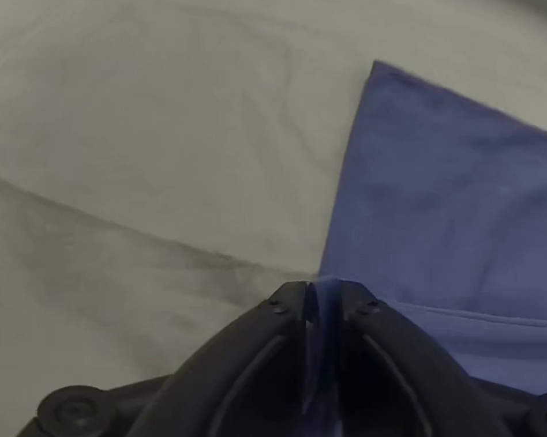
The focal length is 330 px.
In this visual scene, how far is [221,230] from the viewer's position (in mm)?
152

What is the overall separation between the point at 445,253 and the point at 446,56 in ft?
0.632

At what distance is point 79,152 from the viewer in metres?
0.164

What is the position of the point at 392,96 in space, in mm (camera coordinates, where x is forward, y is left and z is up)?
(197, -79, 80)

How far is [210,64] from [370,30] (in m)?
0.146

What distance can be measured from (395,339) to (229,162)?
120mm

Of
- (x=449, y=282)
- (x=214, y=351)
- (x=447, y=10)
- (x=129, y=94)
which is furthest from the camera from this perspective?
(x=447, y=10)

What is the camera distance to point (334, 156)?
17.5 centimetres

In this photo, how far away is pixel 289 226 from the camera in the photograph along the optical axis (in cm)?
15.4

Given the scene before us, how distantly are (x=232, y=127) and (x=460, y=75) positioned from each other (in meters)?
0.196

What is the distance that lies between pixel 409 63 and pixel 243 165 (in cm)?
16.6

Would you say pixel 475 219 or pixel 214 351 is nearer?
pixel 214 351

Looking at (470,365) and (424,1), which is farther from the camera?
(424,1)

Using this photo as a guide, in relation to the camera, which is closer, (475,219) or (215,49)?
(475,219)

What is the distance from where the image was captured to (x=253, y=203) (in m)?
0.159

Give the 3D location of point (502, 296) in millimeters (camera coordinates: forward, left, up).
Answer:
(141, -114, -47)

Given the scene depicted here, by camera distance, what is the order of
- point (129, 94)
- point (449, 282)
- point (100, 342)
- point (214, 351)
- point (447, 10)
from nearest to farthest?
1. point (214, 351)
2. point (100, 342)
3. point (449, 282)
4. point (129, 94)
5. point (447, 10)

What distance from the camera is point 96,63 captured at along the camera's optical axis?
199mm

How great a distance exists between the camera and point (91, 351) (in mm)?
123

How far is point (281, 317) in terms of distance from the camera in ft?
0.328

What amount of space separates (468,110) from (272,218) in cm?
16.2

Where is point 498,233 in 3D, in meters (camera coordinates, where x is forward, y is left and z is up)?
(0.155, -0.123, -0.014)

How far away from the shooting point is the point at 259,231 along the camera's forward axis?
0.153 meters
